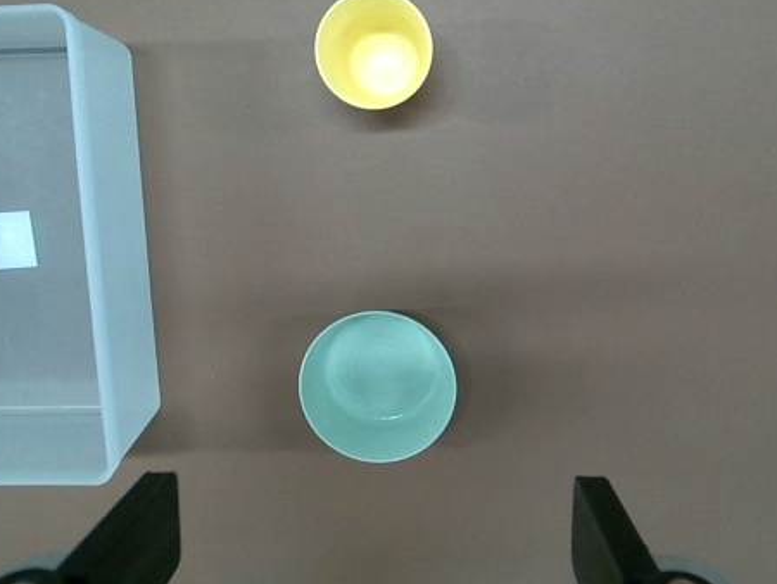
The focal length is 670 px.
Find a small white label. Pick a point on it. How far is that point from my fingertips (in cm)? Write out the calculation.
Where the fingertips would meet: pixel (379, 487), depth ≈ 16.4 cm
Small white label: pixel (11, 227), depth ≈ 53.9 cm
Ahead = object depth − fingertip depth = 53.9 − 16.4 = 37.5 cm
Right of the fingertips ≈ -32.3 cm
Down from the fingertips ≈ -6.8 cm
Straight-line distance = √(ahead² + right² + down²) = √(37.5² + (-32.3)² + (-6.8)²) = 50.0 cm
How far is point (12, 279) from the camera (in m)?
0.545
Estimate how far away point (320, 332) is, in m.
0.548
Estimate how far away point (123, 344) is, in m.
0.484
